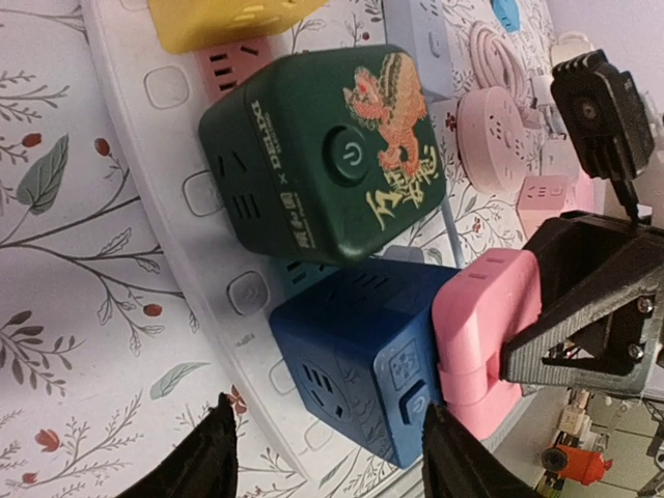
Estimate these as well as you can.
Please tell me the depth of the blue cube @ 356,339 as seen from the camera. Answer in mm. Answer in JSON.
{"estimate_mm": 105}

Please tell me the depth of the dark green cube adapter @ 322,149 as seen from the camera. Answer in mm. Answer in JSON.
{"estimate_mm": 81}

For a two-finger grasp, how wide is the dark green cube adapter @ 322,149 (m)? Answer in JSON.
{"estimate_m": 0.073}

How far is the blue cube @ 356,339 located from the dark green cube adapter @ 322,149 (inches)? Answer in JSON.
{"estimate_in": 2.3}

